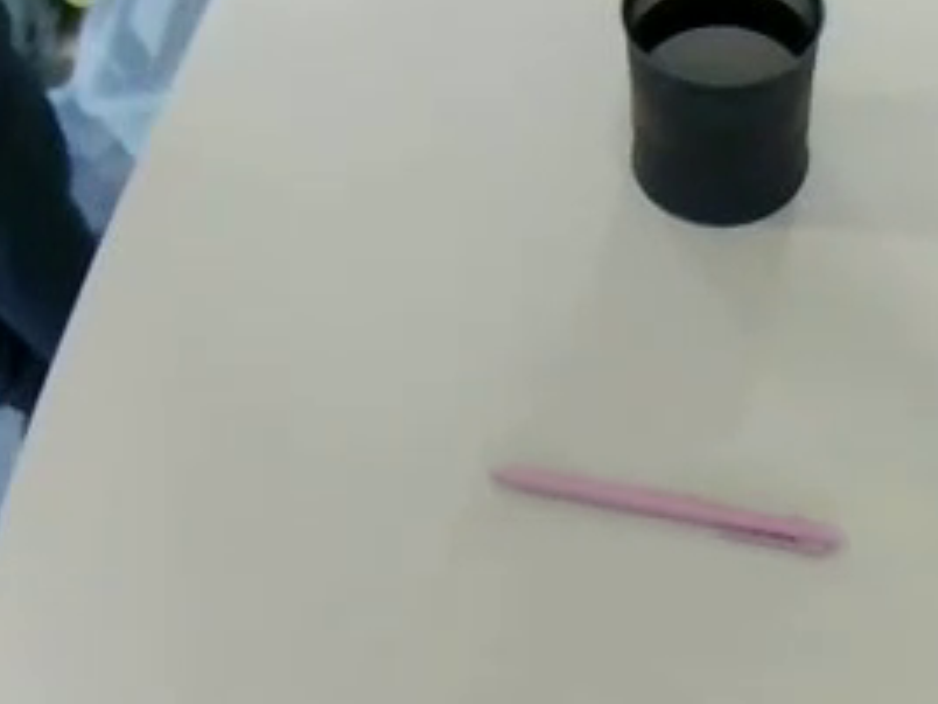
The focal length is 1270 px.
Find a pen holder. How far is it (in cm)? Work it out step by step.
Position in the image: (722, 15)
Opposite edges: (631, 82), (810, 82)
Size in pixels = 810 - 631 = 179 px
True size: about 7.1 cm
Distance from the camera = focal length * true size / size in pixels = 1270 * 7.1 / 179 = 50.4 cm
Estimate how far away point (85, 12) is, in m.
1.749
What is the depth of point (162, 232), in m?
0.586
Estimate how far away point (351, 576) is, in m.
0.513
